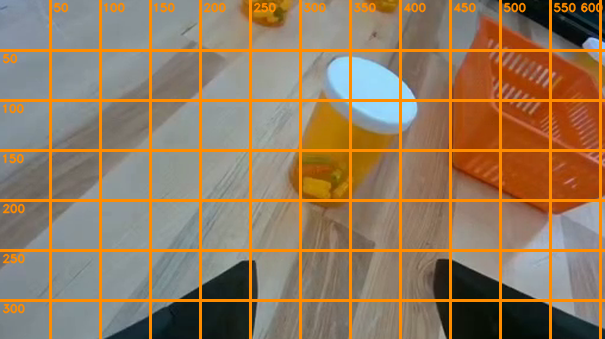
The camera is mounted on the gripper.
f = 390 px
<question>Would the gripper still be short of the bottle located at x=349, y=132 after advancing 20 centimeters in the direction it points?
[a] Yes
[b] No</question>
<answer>[b]</answer>
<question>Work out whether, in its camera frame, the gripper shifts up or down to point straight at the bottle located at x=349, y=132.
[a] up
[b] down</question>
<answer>[a]</answer>
